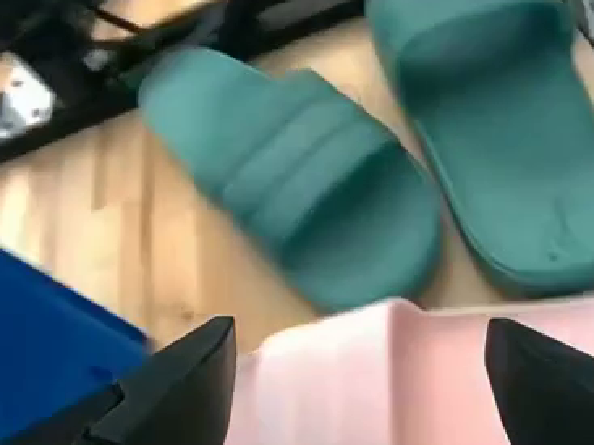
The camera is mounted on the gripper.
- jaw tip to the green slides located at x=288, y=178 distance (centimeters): 19.3
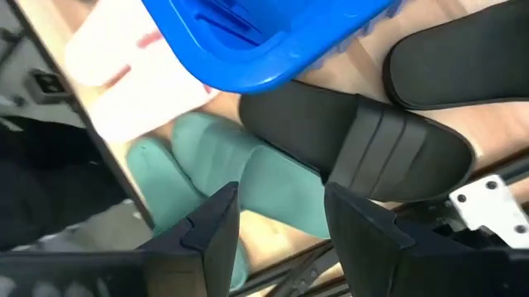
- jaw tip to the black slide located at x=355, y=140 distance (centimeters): 18.4
